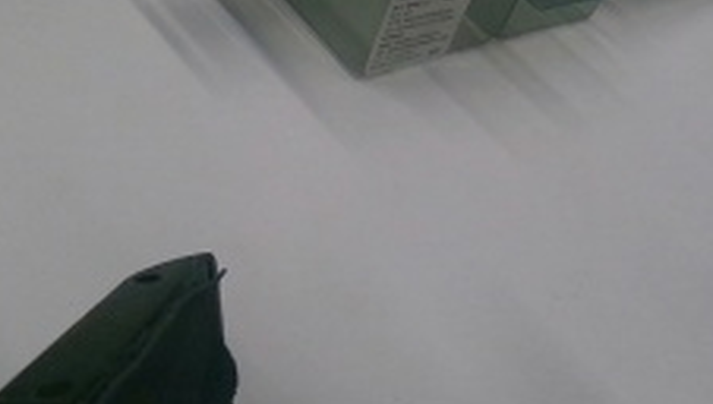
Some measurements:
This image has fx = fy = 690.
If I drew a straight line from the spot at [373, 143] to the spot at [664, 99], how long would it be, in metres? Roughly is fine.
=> 0.13 m.
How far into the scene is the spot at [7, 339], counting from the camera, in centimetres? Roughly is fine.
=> 13 cm.
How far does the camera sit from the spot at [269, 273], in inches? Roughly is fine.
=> 6 in.
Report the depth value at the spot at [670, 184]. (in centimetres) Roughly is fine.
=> 22 cm.
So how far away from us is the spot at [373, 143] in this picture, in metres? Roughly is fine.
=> 0.19 m.
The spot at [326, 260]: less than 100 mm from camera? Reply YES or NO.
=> NO.
